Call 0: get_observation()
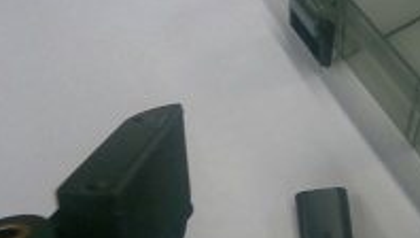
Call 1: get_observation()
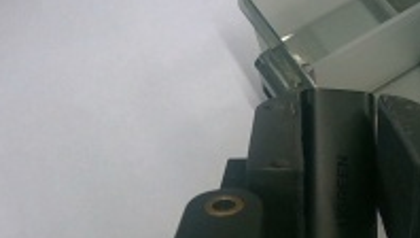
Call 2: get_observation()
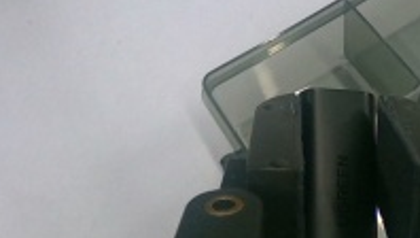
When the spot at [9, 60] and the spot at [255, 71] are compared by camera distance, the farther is the spot at [9, 60].
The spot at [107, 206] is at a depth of 0.205 m.
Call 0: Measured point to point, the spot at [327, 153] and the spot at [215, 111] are 0.050 m apart.
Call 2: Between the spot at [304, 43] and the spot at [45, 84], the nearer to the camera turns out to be the spot at [304, 43].
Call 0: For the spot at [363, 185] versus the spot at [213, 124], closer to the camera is the spot at [363, 185].
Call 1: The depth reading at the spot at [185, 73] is 0.220 m.
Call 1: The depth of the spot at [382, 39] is 0.161 m.
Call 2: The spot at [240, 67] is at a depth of 0.174 m.
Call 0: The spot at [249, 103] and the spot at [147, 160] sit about 0.109 m from each other.
